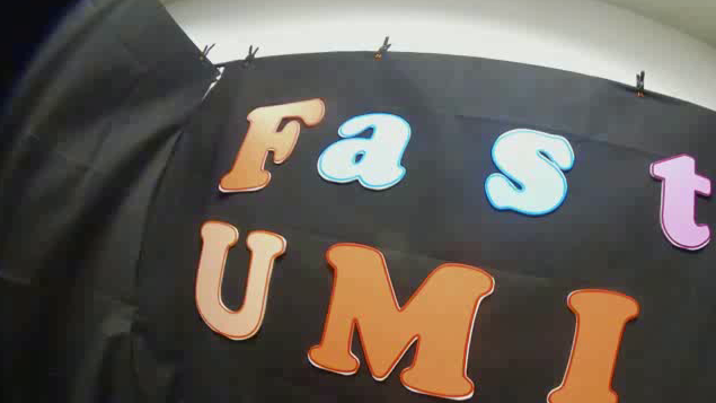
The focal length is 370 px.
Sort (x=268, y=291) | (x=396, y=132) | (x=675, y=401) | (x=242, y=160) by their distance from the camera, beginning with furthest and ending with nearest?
(x=242, y=160) → (x=396, y=132) → (x=268, y=291) → (x=675, y=401)

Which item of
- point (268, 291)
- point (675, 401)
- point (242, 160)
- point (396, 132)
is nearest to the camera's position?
point (675, 401)

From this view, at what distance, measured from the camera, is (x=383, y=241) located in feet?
2.63

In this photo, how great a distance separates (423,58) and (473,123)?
0.38 metres

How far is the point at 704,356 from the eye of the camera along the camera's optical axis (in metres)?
0.45

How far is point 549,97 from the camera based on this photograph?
892 millimetres

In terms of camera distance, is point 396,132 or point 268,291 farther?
point 396,132

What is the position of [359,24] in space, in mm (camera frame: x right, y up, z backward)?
(-95, 1008, -1680)

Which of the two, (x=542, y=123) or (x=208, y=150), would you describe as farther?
(x=208, y=150)

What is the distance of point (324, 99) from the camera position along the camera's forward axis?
112.5cm

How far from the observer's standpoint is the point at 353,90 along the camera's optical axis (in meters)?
1.11

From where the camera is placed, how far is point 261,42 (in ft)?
5.89

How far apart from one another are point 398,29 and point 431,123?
0.97m

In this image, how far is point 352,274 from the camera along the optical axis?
0.78 meters

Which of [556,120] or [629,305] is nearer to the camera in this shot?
[629,305]

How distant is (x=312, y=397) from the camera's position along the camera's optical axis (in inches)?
27.68

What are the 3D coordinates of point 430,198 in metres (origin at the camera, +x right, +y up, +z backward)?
(0.160, 0.009, -0.821)

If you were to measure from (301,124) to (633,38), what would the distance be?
1703mm

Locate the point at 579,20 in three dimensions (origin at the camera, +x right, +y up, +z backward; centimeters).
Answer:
(99.0, 116.8, -149.6)

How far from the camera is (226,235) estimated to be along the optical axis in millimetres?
967

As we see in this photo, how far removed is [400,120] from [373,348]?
64.8cm

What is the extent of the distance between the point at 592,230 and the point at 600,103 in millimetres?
468

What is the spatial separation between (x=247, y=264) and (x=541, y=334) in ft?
2.34
